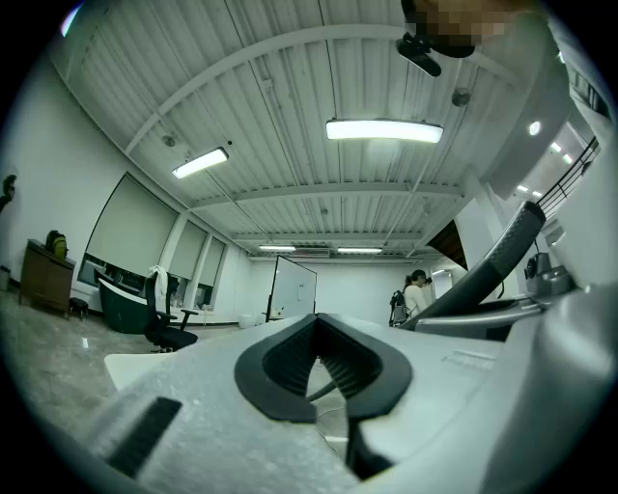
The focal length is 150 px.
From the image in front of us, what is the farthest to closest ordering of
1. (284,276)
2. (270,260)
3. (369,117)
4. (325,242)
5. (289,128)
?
(270,260) > (325,242) > (284,276) > (289,128) > (369,117)

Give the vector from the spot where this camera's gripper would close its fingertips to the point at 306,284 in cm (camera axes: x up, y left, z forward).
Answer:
(-66.0, 13.0, 249.5)

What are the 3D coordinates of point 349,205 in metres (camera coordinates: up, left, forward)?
(0.759, -0.691, 2.730)

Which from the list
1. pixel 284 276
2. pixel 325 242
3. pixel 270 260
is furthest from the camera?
pixel 270 260

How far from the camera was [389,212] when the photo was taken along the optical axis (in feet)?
9.119

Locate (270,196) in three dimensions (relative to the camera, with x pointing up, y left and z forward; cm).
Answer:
(82.5, 71.5, 234.3)

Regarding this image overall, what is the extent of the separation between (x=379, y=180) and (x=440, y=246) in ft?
9.319

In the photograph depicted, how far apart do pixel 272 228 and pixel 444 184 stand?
3810mm

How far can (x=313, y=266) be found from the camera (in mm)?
5050

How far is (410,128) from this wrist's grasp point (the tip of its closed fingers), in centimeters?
168.4

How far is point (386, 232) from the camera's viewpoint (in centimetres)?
348.6

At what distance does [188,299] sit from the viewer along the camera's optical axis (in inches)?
115.36

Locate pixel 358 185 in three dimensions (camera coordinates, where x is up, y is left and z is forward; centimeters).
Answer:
(91.5, -69.8, 210.3)

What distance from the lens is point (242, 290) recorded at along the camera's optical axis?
479.7 cm

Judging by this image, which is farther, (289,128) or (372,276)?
(372,276)

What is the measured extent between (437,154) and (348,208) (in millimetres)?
1780

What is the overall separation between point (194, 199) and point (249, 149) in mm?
2119

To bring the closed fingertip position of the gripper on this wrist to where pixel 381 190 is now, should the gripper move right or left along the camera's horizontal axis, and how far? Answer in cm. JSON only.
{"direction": "right", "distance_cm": 101.8}

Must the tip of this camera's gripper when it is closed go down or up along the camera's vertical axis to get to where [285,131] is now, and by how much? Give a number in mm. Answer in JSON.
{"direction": "up", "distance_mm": 1427}

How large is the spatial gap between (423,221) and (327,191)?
2.439m

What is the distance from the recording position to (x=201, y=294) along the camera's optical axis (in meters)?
3.485

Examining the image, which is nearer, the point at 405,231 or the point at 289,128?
the point at 289,128

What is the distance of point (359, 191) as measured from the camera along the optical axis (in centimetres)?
207.0

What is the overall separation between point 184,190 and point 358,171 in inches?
135.74

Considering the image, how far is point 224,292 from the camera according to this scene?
4.026 m

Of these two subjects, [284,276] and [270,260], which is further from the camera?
[270,260]

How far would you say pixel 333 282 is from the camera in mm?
4729
